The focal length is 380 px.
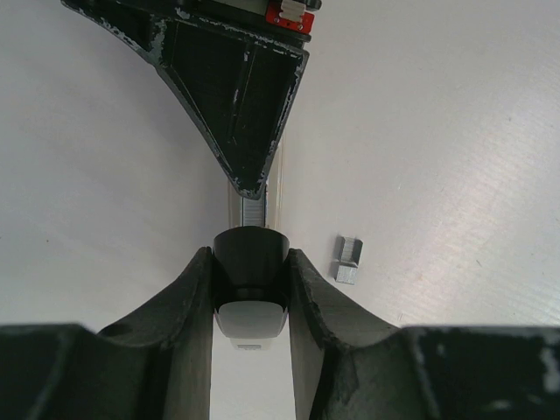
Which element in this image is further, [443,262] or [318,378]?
[443,262]

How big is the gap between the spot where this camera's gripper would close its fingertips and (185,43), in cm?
9.2

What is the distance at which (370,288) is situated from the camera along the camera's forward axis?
26.8cm

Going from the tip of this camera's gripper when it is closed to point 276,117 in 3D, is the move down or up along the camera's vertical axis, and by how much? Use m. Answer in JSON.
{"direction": "up", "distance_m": 0.060}

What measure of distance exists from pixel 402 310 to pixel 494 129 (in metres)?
0.136

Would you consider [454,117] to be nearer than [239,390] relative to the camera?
Yes

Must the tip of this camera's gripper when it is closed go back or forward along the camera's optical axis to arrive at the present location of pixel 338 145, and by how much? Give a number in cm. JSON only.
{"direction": "forward", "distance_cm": 10.4}

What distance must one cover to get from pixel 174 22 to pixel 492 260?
0.247 meters

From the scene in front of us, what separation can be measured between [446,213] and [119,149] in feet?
0.742

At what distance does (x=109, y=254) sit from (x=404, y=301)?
0.693ft

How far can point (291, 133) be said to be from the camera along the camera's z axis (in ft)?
0.826

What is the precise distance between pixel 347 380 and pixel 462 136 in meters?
0.240

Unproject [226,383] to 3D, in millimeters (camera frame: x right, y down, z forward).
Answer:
(-40, 129, 277)

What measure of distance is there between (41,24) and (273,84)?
186 mm

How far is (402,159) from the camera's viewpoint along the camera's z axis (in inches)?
10.05

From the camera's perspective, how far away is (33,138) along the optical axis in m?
0.250

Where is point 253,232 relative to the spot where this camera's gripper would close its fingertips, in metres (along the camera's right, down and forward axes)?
(0.001, -0.011, -0.014)

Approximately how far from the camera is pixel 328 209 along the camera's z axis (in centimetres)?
25.9

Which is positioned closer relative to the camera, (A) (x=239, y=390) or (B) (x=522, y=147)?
(B) (x=522, y=147)

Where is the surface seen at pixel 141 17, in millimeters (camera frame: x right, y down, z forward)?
(-55, -77, 147)

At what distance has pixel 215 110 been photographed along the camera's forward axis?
0.169 meters

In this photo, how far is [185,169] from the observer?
0.254 m

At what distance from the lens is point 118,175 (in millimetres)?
254

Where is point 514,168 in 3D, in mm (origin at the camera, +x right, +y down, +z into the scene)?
(154, -27, 257)

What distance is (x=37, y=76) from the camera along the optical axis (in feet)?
0.800
